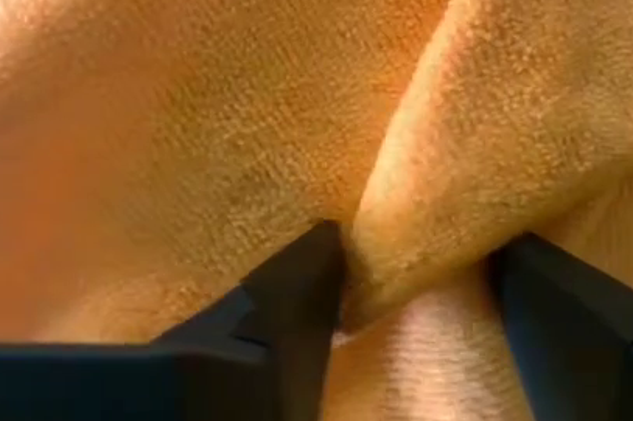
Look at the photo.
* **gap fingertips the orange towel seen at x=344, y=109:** 3.5 cm.
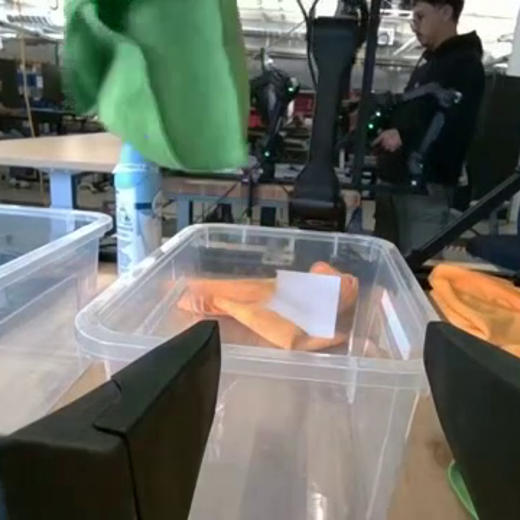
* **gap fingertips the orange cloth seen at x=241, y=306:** 31.4 cm.
